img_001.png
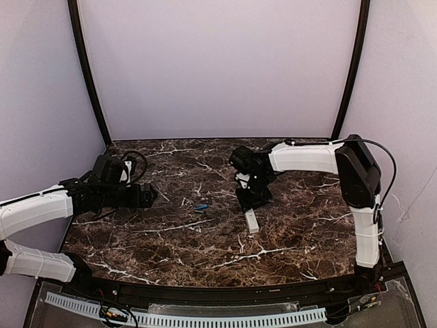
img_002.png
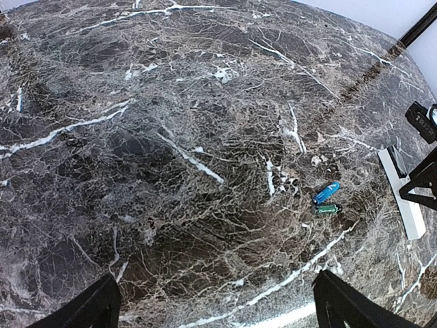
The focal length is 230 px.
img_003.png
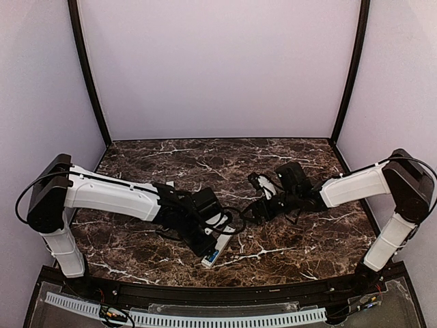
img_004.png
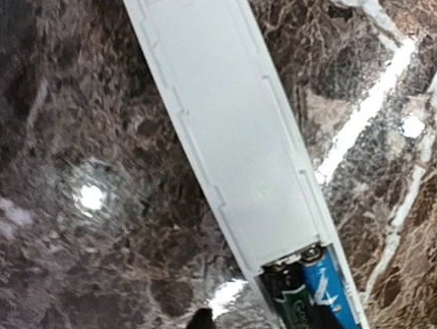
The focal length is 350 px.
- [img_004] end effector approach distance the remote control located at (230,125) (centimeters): 1.7
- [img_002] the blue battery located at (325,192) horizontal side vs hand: right
